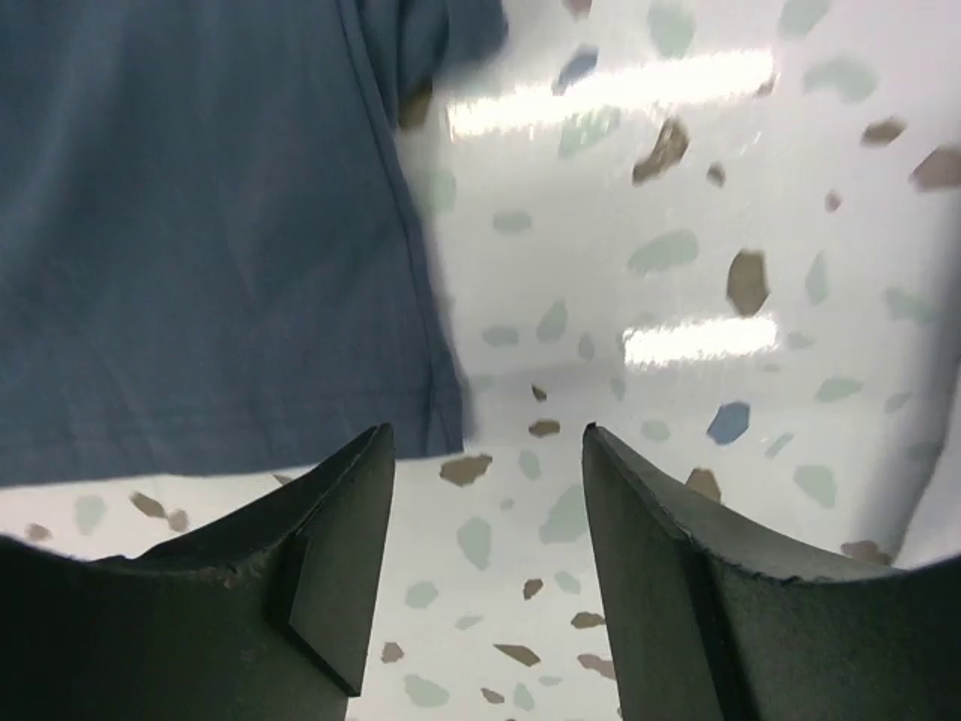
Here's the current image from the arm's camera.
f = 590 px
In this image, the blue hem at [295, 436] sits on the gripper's left.
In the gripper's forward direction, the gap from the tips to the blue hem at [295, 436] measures 3 cm.
